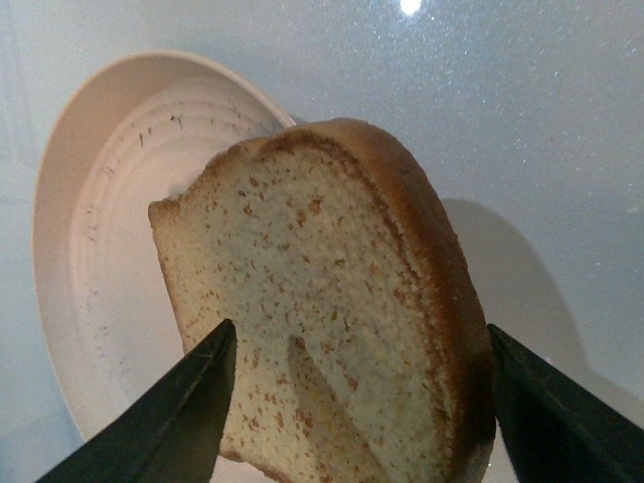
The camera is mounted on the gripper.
Question: Which is nearer to us in this shot, the bread at 322,302 or the spot at pixel 203,214? Return JSON.
Answer: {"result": "bread at 322,302"}

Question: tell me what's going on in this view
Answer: a slice of bread with a brown crust is between two dark gripper fingers, partly over a pale plate. there are crumbs scattered on the plate and on the light, shiny surface around it.

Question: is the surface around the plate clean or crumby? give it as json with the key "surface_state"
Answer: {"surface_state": "crumby"}

Question: Check whether the distance from the camera to the spot at pixel 443,57 is below 6.5 centimetres. Return JSON.
Answer: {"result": false}

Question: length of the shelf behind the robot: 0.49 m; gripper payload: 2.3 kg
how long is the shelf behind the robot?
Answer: the shelf behind the robot is 0.49 m long.

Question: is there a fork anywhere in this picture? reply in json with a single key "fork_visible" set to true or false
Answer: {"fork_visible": false}

